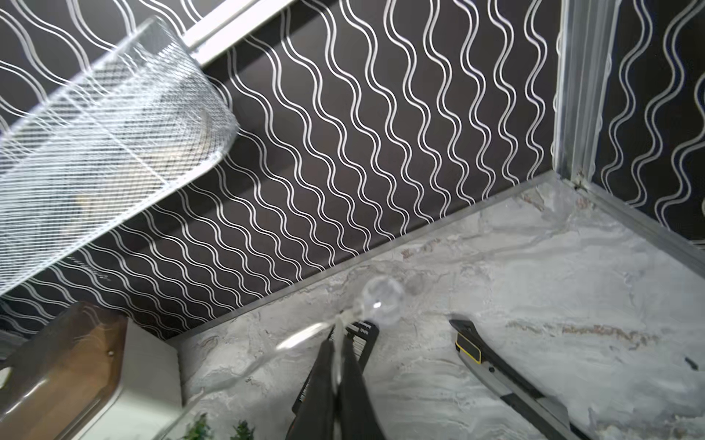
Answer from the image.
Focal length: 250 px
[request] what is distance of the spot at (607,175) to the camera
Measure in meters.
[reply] 0.391 meters
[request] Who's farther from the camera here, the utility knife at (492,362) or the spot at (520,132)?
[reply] the spot at (520,132)
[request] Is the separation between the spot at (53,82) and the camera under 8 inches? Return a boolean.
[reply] false
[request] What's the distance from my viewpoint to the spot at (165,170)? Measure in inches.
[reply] 9.8 inches
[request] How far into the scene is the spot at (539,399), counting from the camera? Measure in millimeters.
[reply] 241 millimeters
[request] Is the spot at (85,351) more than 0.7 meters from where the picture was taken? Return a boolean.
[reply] false
